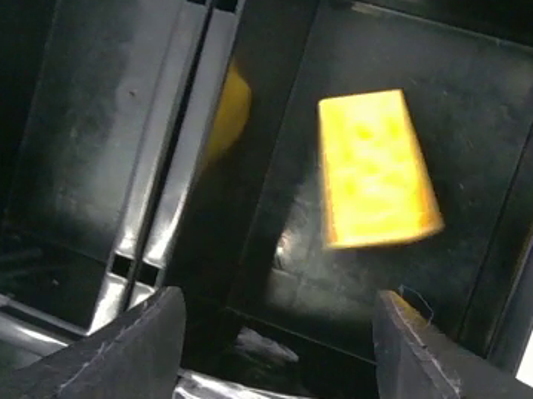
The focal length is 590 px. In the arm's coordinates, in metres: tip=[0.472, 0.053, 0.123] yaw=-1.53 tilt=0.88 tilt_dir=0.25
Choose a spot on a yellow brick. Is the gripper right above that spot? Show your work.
Yellow brick: pixel (379, 192)
Spot straight below the gripper: (345, 271)
Gap right in the image ≈ 0.018 m
Gap up in the image ≈ 0.032 m
Image right, in the arm's axes = (cos(yaw), sin(yaw)) = (cos(-1.53), sin(-1.53)) = (0.041, -0.999)
Image up, in the arm's axes = (-sin(yaw), cos(yaw)) = (0.999, 0.041)
Move = gap right × image right + gap up × image up = 0.018 × (0.041, -0.999) + 0.032 × (0.999, 0.041) = (0.033, -0.017) m
Target = tip + move = (0.472, 0.053) + (0.033, -0.017) = (0.505, 0.036) m
Length of the move = √(0.033² + (-0.017)²) = 0.037 m
Lined up (within 0.02 m)? 0.037 ≥ 0.02, so no
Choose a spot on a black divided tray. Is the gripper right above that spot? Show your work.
Black divided tray: pixel (45, 9)
Spot straight below the gripper: (345, 271)
Gap right in the image ≈ -0.135 m
Gap up in the image ≈ 0.118 m
Image right, in the arm's axes = (cos(yaw), sin(yaw)) = (cos(-1.53), sin(-1.53)) = (0.041, -0.999)
Image up, in the arm's axes = (-sin(yaw), cos(yaw)) = (0.999, 0.041)
Move = gap right × image right + gap up × image up = -0.135 × (0.041, -0.999) + 0.118 × (0.999, 0.041) = (0.112, 0.140) m
Target = tip + move = (0.472, 0.053) + (0.112, 0.140) = (0.584, 0.193) m
Length of the move = √(0.112² + 0.140²) = 0.179 m
Lined up (within 0.02 m)? 0.179 ≥ 0.02, so no
